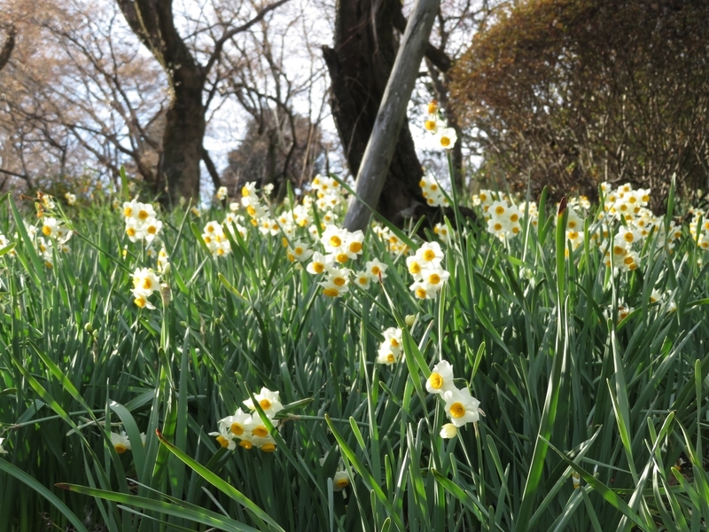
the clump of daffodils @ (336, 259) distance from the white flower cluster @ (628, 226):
0.58 m
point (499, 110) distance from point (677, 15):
0.51 m
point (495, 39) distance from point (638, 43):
0.37 m
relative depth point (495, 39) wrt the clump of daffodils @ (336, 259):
1.02 m
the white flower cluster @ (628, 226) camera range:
1.81 m
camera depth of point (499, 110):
2.69 m
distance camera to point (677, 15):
2.47 m
